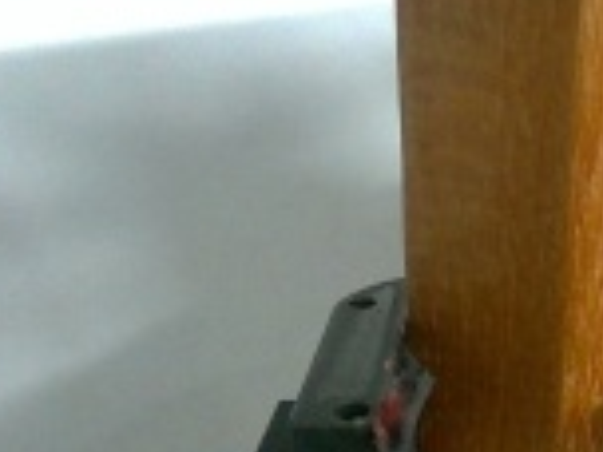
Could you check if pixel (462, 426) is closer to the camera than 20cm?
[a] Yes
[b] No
a
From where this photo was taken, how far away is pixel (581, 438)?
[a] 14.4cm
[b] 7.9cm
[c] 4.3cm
b
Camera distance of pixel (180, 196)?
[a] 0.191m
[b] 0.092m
a
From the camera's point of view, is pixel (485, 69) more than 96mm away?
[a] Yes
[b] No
b
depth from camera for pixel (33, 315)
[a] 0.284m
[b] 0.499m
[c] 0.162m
c
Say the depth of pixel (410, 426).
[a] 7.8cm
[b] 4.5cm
a
